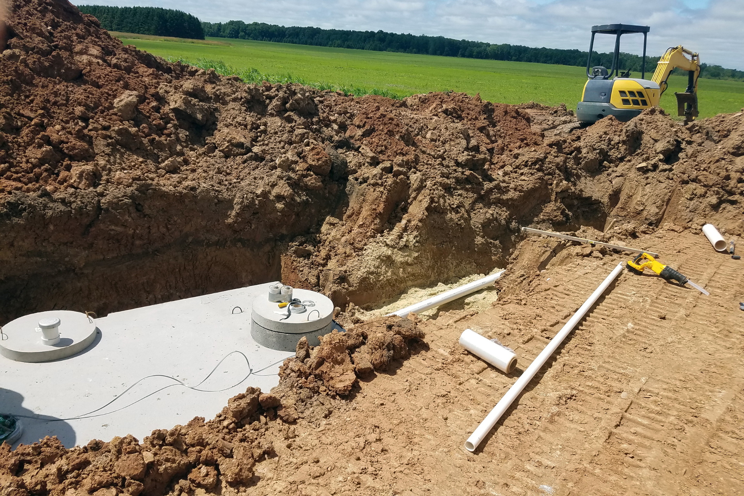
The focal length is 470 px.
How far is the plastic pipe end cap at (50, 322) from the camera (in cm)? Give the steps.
Edge pixels: (38, 323), (60, 322)
Actual span: about 25.3 cm
Span in pixels = sqrt((60 - 38)^2 + (323 - 322)^2) = 22 px
Distance = focal length * actual span / span in pixels = 470 * 25.3 / 22 = 540.5 cm
